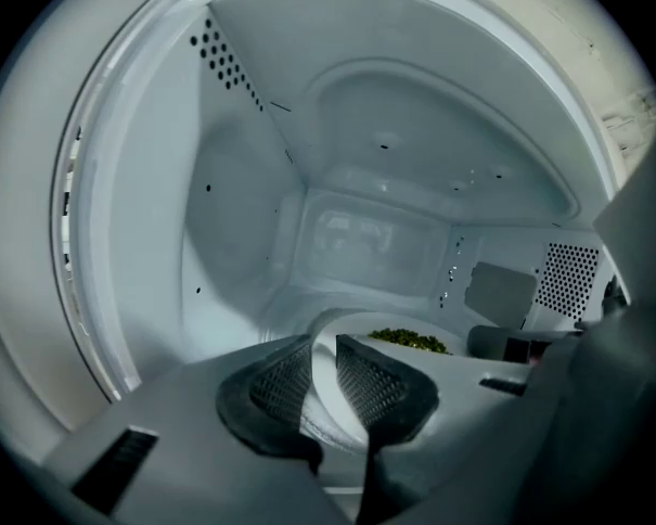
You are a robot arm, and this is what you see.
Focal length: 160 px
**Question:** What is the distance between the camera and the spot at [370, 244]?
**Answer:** Roughly 285 mm.

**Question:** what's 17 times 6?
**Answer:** 17 times 6 is 102.

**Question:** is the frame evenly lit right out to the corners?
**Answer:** No, the corners go dark, with black vignetting around the wide-angle view.

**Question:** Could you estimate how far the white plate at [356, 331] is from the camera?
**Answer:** Roughly 130 mm.

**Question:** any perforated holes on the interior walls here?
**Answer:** Yes, there are patches of small dark holes on the walls.

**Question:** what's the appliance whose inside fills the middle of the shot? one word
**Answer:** Microwave

